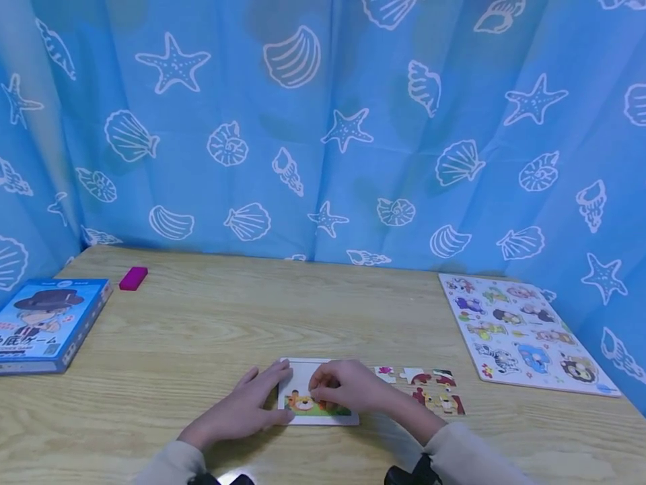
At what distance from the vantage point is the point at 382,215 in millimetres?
696

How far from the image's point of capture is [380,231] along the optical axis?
0.731 m

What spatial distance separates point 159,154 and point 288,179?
234mm

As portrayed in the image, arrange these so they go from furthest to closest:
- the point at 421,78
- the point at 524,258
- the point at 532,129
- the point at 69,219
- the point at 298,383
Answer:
the point at 524,258 > the point at 69,219 > the point at 532,129 > the point at 421,78 > the point at 298,383

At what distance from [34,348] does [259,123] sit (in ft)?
1.665

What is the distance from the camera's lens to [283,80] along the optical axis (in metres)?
0.544

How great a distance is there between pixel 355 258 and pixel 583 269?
17.90 inches

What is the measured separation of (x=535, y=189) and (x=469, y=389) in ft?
1.494

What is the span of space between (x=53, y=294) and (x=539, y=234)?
0.938 m

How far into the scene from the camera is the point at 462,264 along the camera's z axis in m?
0.798

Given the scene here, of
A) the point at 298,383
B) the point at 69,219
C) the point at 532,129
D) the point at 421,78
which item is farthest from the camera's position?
the point at 69,219

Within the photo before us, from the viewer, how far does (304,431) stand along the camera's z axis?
1.403 ft

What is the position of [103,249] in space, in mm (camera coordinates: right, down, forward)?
(-502, 18, 749)

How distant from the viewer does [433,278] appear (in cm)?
76.3

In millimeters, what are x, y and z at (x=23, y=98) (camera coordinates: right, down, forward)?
(-508, -271, 551)

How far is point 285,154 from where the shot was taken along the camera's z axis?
617 mm

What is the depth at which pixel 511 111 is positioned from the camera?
1.979 ft

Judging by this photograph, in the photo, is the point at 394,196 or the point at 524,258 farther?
the point at 524,258

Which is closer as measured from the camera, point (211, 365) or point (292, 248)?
point (211, 365)

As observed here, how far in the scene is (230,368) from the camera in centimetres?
49.5

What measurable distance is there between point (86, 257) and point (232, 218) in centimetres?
32.4

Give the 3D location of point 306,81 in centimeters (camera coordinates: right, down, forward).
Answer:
(-2.8, -29.1, 54.5)

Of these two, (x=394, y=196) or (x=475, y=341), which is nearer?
(x=475, y=341)
